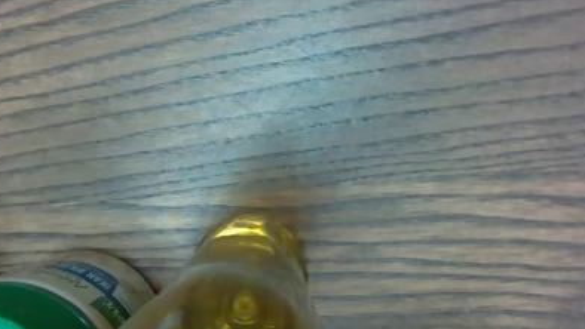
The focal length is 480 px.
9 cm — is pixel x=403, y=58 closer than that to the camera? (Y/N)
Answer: N
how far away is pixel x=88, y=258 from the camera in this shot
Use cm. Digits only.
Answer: 17.6
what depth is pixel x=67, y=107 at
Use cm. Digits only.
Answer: 18.7
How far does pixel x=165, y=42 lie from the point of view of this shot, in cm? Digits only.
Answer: 19.0
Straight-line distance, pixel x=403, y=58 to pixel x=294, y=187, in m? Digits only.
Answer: 0.064
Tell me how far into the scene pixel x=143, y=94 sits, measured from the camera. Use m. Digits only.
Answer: 0.189
